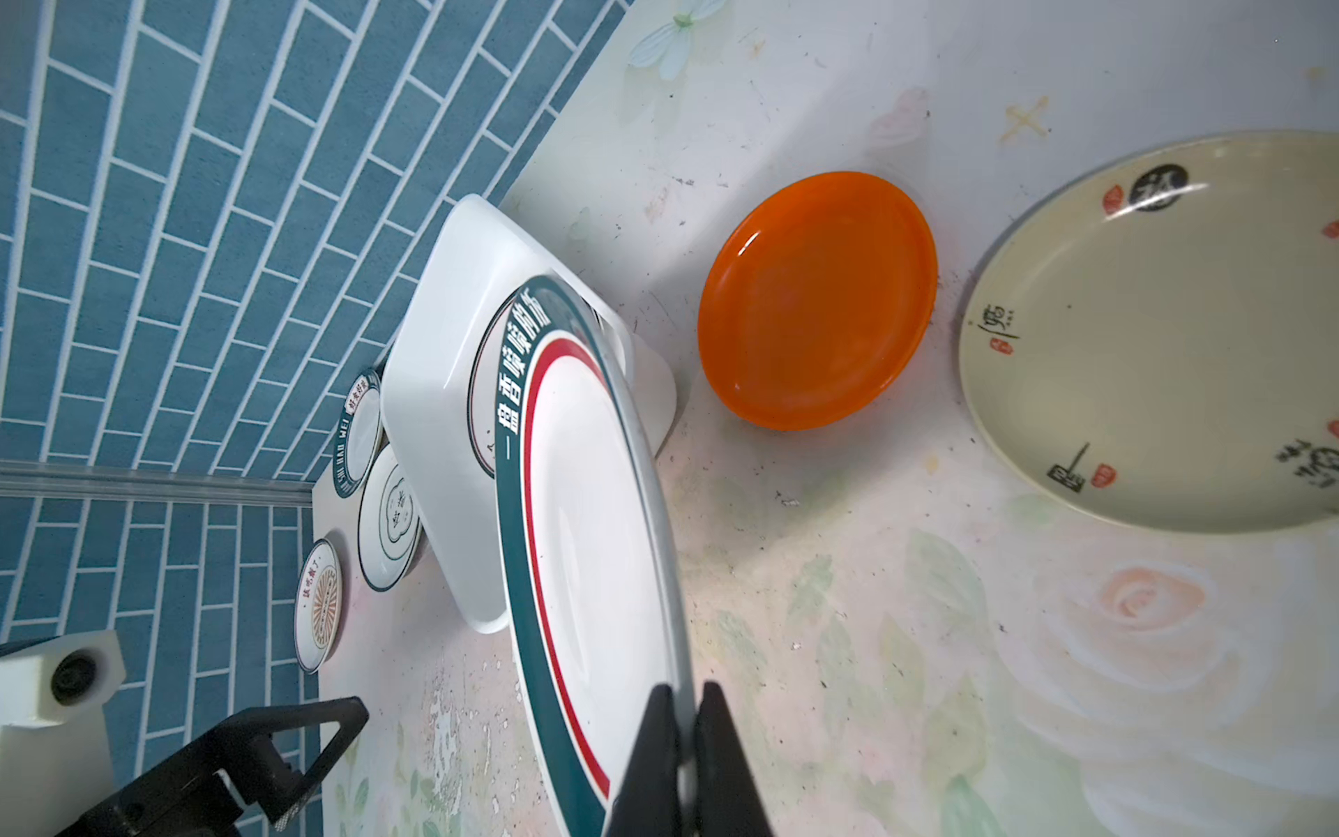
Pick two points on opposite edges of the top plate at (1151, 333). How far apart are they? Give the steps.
Physical size ≈ 15.1 cm
Opposite edges: (1149, 153), (1149, 527)
Size in pixels = 527 − 153 = 374 px
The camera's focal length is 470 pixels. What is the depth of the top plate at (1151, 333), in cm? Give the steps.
Distance from the camera = focal length × physical size / size in pixels = 470 × 15.1 / 374 = 19.0 cm
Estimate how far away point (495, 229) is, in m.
0.495
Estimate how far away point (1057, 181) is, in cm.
23.7
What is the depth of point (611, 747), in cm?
16.8
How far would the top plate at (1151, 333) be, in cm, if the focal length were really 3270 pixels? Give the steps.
Distance from the camera = focal length × physical size / size in pixels = 3270 × 15.1 / 374 = 132.0 cm
